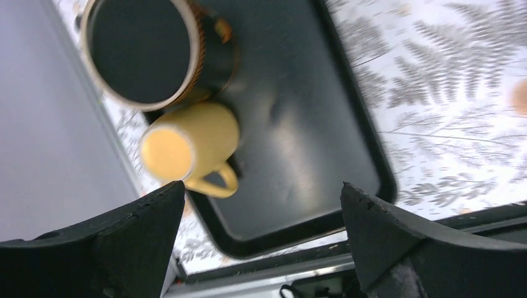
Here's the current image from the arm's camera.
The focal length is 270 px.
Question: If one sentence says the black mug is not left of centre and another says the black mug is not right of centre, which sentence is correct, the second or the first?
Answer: the second

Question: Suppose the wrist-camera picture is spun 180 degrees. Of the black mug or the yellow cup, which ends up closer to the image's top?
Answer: the yellow cup

